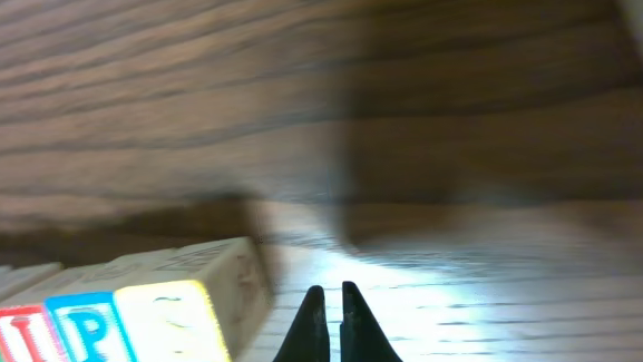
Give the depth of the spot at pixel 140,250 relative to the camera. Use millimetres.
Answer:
136mm
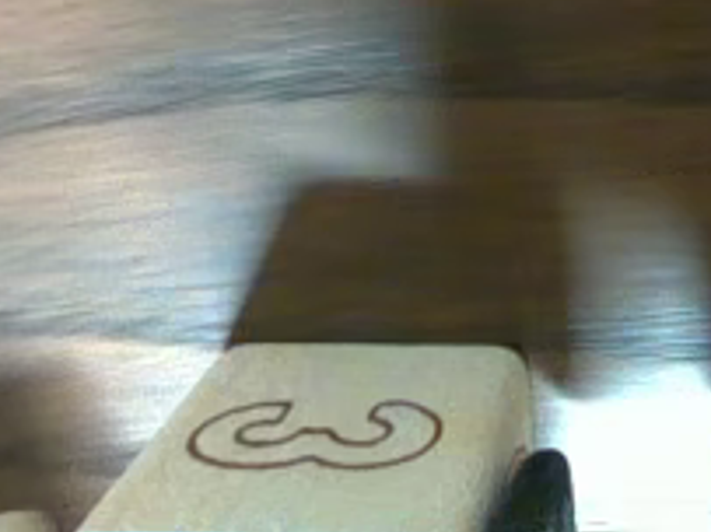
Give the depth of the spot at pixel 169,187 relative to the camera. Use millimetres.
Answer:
111mm
